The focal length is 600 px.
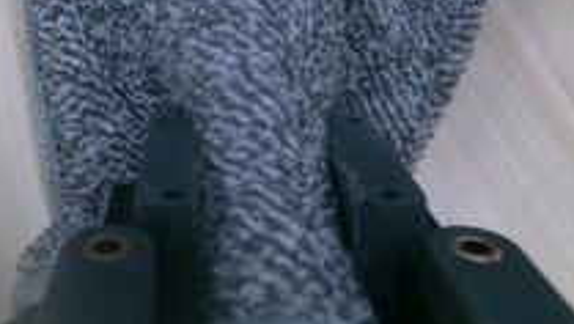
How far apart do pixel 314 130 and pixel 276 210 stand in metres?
0.02

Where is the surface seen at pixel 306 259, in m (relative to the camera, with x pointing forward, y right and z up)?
(0.077, 0.002, -0.012)

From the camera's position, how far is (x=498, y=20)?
0.486 feet

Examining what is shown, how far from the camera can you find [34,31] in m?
0.10

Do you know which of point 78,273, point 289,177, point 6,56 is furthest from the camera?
point 6,56

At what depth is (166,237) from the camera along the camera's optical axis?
7.1 centimetres

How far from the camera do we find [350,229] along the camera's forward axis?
0.08 meters

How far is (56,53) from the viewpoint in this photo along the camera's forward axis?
0.10 metres

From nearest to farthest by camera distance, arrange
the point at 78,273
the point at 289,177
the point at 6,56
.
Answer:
the point at 78,273, the point at 289,177, the point at 6,56

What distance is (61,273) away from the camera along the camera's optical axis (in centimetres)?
6.2

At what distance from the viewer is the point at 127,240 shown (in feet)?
0.22

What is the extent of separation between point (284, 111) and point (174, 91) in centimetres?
1.8

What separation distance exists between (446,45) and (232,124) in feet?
0.14

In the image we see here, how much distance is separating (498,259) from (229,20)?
0.164 feet

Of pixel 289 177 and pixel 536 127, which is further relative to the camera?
pixel 536 127

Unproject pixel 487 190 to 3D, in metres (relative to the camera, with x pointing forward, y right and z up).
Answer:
(0.135, 0.042, -0.006)

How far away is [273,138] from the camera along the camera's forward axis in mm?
85

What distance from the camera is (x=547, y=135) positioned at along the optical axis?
0.14 metres

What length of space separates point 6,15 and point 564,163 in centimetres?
13.1

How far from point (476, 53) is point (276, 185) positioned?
8.2 cm

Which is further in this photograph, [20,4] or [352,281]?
[20,4]

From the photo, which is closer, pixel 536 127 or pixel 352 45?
pixel 352 45

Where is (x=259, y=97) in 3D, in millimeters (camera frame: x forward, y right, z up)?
(87, -4, 9)
